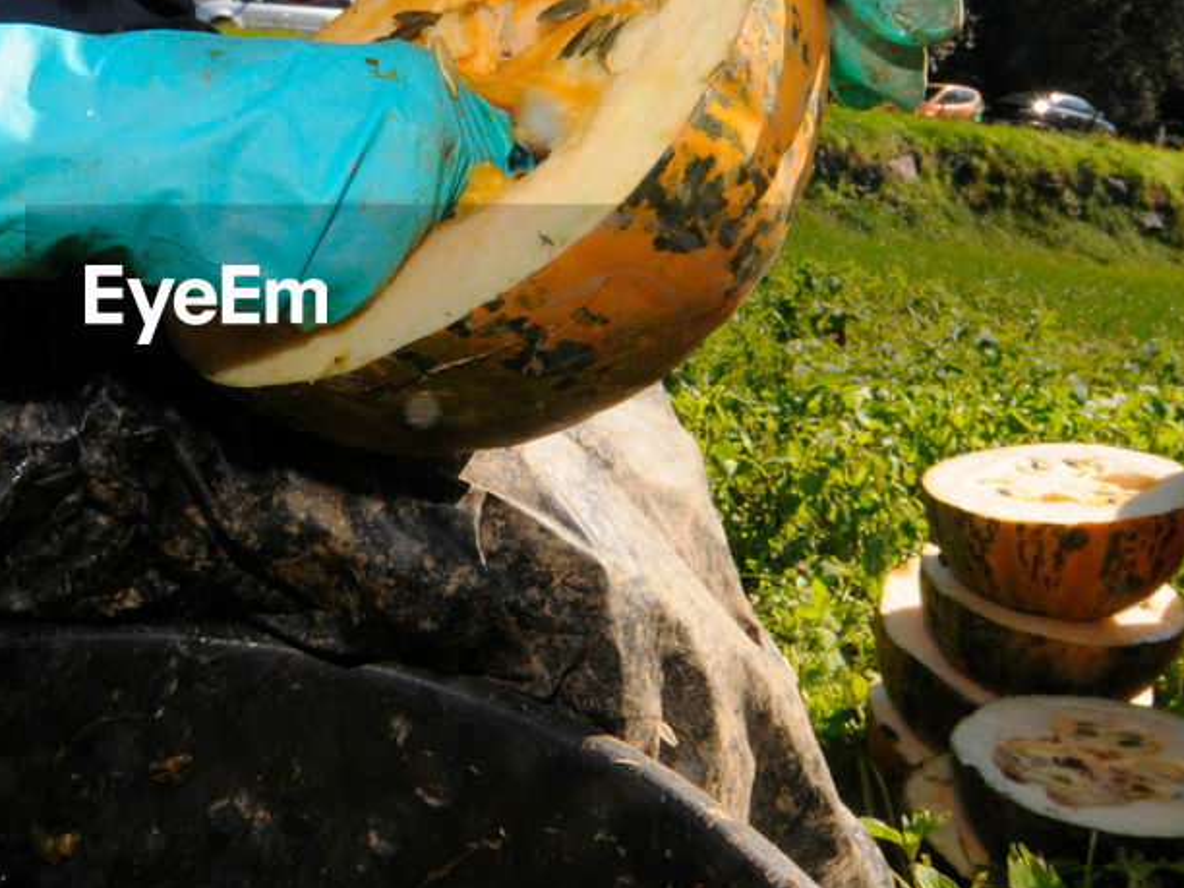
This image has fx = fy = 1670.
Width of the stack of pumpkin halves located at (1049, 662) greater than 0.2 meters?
Yes
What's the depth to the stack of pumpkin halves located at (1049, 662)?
Approx. 1.309 meters
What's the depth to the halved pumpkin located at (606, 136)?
Approx. 0.579 meters
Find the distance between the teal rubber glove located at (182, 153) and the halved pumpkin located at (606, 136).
Approx. 0.145 meters
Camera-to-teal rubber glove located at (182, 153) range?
Approx. 0.564 meters
